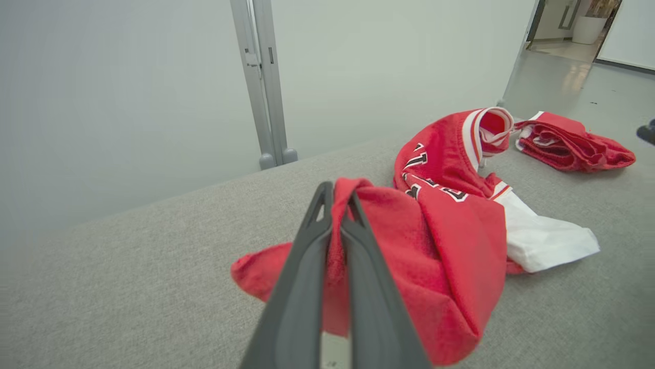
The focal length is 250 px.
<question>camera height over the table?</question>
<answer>214mm.</answer>
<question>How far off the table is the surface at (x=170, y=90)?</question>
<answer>59mm.</answer>
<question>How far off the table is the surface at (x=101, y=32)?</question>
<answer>178mm.</answer>
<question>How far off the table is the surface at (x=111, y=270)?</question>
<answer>0mm.</answer>
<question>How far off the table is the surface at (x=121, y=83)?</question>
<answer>88mm.</answer>
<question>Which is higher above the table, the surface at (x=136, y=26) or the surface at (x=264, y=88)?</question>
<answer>The surface at (x=136, y=26).</answer>
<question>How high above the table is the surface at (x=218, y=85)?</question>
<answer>55mm.</answer>
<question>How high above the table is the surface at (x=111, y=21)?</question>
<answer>192mm.</answer>
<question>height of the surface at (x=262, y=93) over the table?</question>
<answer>23mm.</answer>
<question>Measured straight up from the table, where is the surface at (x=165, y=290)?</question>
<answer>0mm.</answer>
